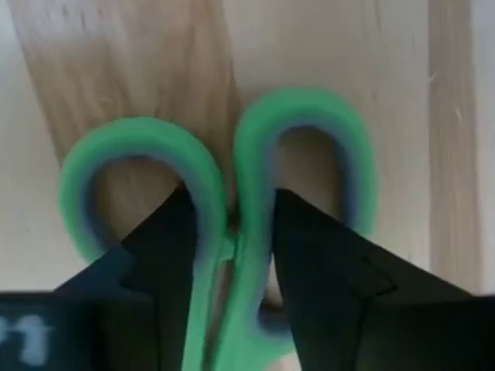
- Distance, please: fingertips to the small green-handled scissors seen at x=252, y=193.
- approximately 27 millimetres
